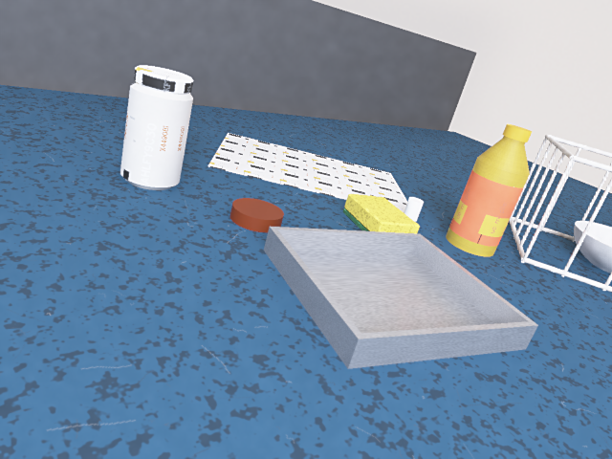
depth from camera for the sponge at (378,215)
Use a full sentence.
The range from the camera to the sponge at (378,215) is 57.6 cm.

Camera distance of the jar at (156,127)? Use a full sentence.
Relative to the camera, the jar at (156,127) sits at a depth of 51.1 cm.

Camera-to-tray at (393,296) range? Use a full sentence.
The z-distance from the camera to the tray at (393,296) is 45.4 cm.

Can you tell how far point (15,239) is from the camera? Use a full sentence.
The distance between the lens and point (15,239) is 38.7 cm.

For point (131,107) and point (104,354), whose distance to the camera is larger? Use a full sentence.
In this photo, of point (131,107) and point (104,354), the more distant one is point (131,107).

Report the depth value at point (503,338). Use a full sentence.
The camera's distance to point (503,338) comes out to 41.1 cm.

Tell me how far into the scene point (233,159) sits, measured from the camera. Use a full sentence.
Along the camera's viewing axis, point (233,159) is 72.7 cm out.

